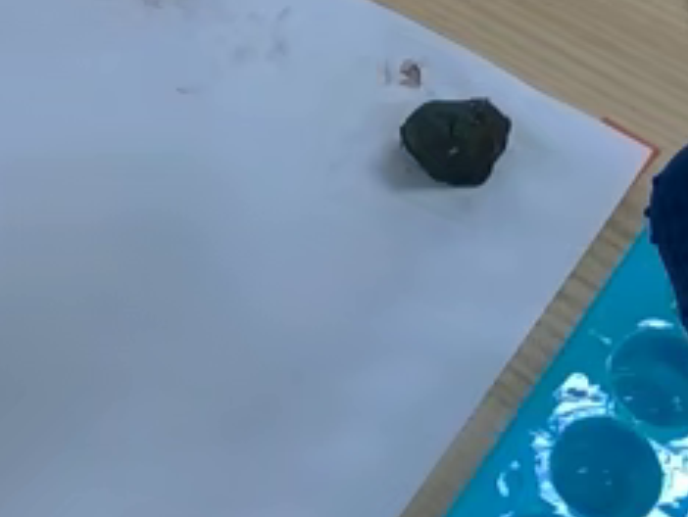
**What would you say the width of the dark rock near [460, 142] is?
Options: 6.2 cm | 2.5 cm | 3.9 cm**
2.5 cm

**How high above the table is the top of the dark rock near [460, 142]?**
1.9 cm

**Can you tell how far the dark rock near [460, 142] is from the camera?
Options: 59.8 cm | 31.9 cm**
31.9 cm

